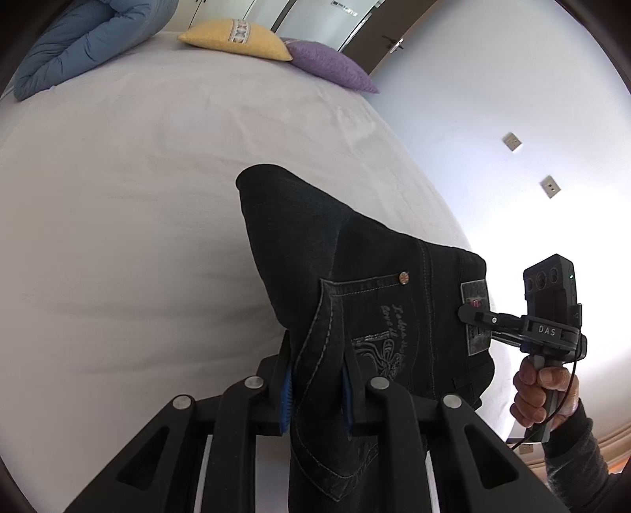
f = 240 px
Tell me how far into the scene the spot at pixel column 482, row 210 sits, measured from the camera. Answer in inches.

36.7 in

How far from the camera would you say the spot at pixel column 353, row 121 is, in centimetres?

56.8 cm

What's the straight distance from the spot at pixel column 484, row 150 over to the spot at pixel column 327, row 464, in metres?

1.355 m

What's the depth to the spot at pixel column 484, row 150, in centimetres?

85.7 cm

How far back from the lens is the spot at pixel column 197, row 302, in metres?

0.185 m

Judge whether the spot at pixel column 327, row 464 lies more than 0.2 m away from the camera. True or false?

false

